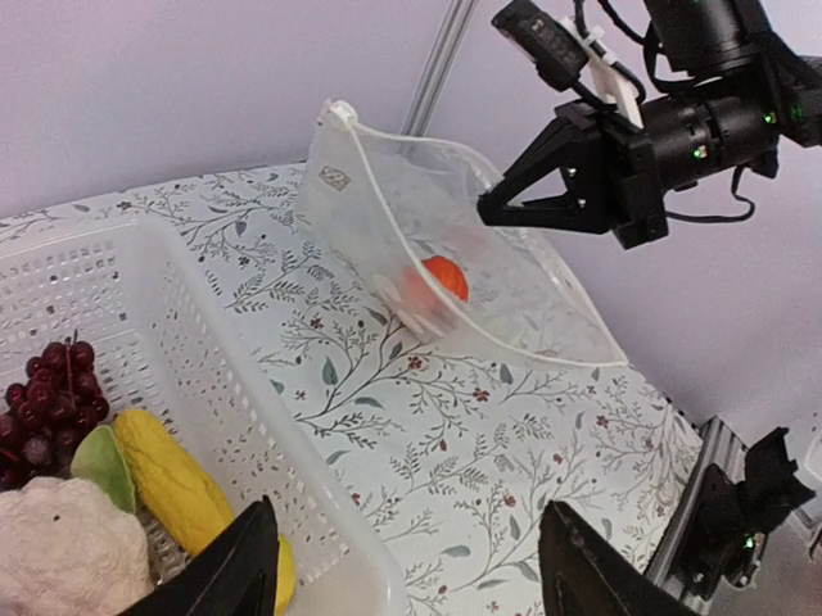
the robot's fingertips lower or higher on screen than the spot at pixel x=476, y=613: Higher.
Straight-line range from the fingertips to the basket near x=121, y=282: 33.9 cm.
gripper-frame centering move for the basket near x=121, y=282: 24.5 cm left, 3.5 cm down.
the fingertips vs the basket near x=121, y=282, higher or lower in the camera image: Lower.
